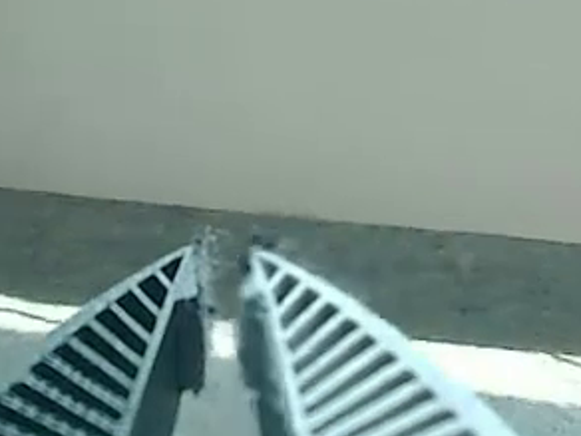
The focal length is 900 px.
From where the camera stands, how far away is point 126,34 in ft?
1.511

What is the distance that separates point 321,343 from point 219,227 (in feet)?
1.291

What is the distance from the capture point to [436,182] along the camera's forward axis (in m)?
0.509

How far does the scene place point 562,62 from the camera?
0.470 m

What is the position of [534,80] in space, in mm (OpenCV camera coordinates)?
(129, -73, 476)

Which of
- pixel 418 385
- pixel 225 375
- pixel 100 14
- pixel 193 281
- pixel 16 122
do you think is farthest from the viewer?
pixel 16 122

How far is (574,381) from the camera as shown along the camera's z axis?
427mm

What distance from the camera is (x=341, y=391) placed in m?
0.102

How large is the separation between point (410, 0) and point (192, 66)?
119 mm

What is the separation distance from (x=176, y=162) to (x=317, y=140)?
8.0cm

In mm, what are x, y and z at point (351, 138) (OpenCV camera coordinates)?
(34, -44, 494)

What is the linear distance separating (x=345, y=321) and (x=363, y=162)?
0.398 meters

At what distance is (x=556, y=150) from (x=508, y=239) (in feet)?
0.195

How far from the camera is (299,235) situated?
1.640 feet

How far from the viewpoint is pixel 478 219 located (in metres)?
0.522

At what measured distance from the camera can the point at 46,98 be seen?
480 mm

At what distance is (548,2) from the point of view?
0.452 m

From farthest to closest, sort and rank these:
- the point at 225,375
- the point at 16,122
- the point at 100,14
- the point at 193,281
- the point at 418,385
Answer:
the point at 16,122 → the point at 100,14 → the point at 225,375 → the point at 193,281 → the point at 418,385

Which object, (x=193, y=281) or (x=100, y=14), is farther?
(x=100, y=14)

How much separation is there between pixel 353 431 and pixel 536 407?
332mm

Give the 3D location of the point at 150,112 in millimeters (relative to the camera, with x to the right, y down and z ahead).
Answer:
(-77, -57, 485)

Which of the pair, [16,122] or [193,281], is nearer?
[193,281]

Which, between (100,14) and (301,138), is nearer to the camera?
(100,14)
